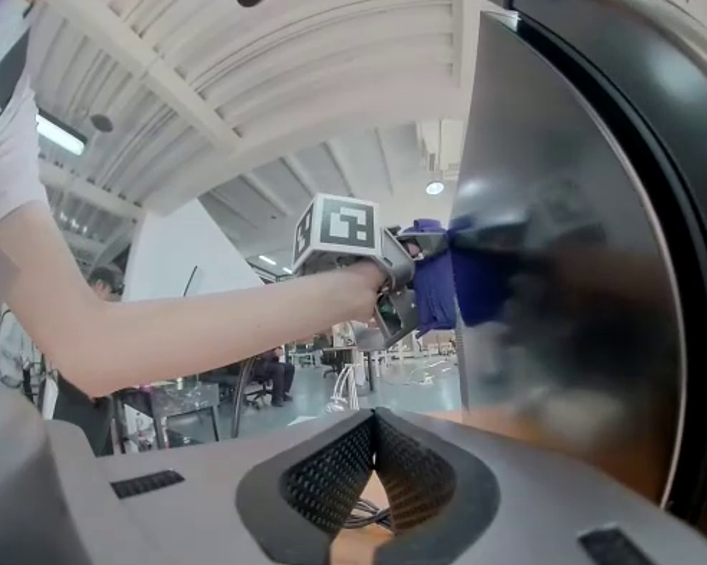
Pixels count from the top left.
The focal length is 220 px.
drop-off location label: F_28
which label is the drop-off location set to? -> The drop-off location is set to F_28.
Distance from camera to the surface at (273, 426): does it exceed 3.3 metres? -> No.
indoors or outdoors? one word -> Indoors
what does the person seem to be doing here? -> wiping a shiny surface
Is it the case that the cloth located at (436, 289) is closer to the camera than the surface at (321, 197)? -> No.
Find the distance between the cloth located at (436, 289) and the surface at (278, 115). (in m) -> roughly 2.06 metres
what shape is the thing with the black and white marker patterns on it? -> roughly a cube
